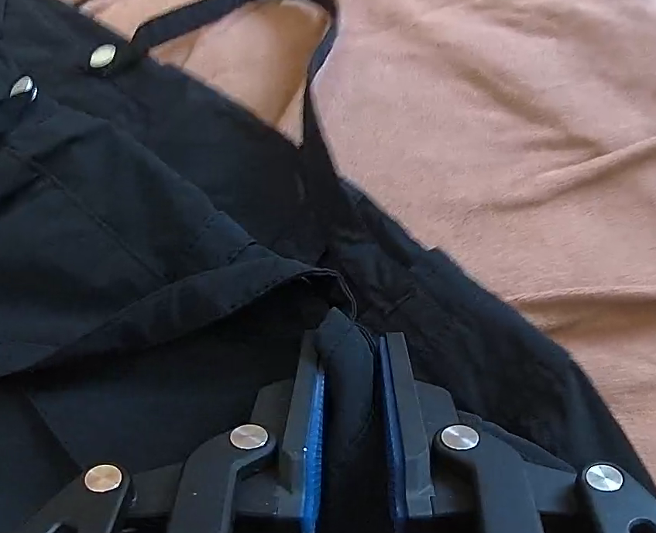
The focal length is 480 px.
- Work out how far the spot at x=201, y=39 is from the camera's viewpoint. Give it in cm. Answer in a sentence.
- The depth of the spot at x=201, y=39 is 20 cm.
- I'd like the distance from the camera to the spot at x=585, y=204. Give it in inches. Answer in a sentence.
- Seen from the camera, the spot at x=585, y=204 lies at a depth of 6 in.
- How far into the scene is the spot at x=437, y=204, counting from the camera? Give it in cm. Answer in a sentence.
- The distance from the camera to the spot at x=437, y=204 is 17 cm.
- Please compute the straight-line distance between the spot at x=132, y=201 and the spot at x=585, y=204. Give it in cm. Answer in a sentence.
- A string stretched from the spot at x=132, y=201 to the spot at x=585, y=204 would measure 16 cm.
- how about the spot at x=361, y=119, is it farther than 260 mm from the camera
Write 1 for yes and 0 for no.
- 0
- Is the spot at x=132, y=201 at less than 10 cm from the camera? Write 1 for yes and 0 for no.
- 0
